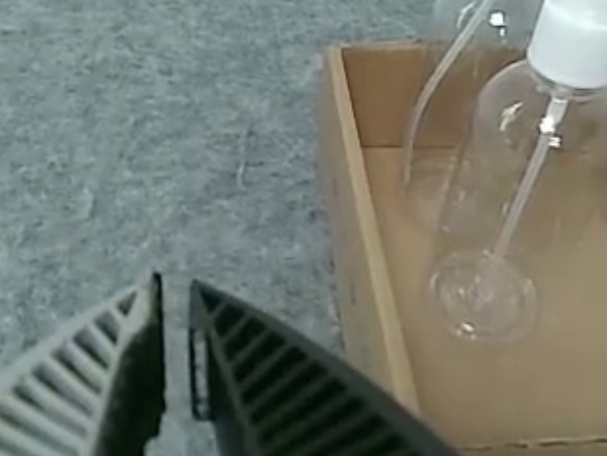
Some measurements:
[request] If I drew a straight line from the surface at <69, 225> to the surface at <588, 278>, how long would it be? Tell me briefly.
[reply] I'd say 20.7 centimeters.
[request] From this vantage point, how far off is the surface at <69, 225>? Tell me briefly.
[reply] Around 35.3 centimeters.
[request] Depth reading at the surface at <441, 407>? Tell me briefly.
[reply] The camera is 32.2 centimeters from the surface at <441, 407>.
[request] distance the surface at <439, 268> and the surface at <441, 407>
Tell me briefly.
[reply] Looks like 5.4 centimeters.
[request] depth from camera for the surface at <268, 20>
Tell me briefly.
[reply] Estimated at 45.3 centimeters.
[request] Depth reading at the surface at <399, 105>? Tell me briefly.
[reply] The camera is 38.8 centimeters from the surface at <399, 105>.
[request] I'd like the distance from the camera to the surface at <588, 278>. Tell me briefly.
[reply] Maybe 35.9 centimeters.
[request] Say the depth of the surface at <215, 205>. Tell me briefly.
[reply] Somewhere near 36.6 centimeters.
